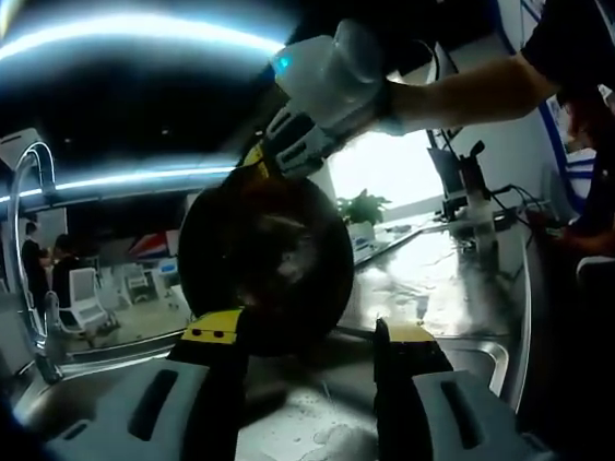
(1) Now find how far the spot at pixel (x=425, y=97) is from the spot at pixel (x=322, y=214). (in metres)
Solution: 0.169 m
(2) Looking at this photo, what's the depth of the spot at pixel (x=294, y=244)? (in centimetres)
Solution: 25.8 cm
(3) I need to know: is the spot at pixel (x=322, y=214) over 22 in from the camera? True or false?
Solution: False
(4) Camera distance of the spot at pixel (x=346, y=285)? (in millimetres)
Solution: 237 mm
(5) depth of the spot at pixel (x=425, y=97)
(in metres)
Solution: 0.182 m
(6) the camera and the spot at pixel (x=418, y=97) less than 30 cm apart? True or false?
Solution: True
